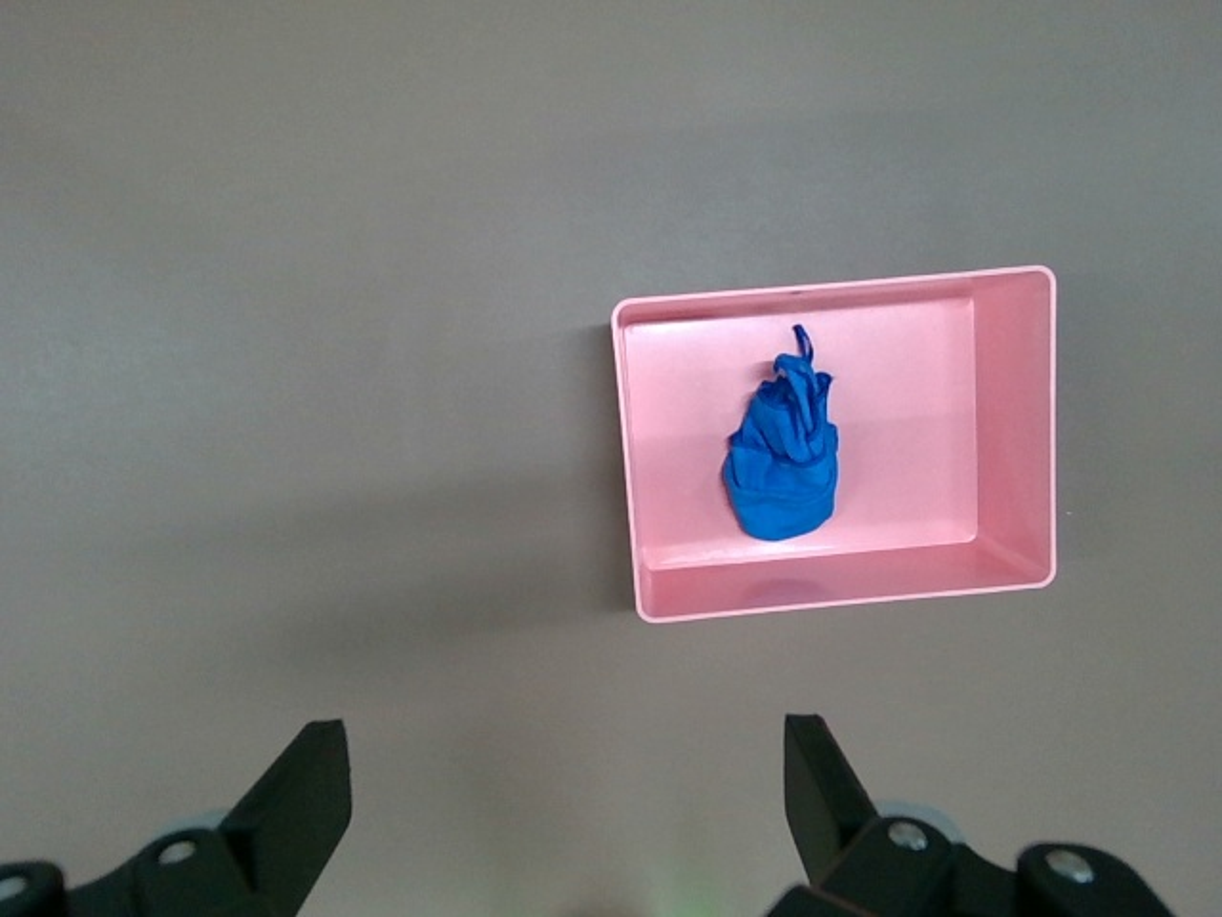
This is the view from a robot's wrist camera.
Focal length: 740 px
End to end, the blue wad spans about 156mm.
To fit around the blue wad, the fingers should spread 82mm.
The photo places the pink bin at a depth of 628mm.
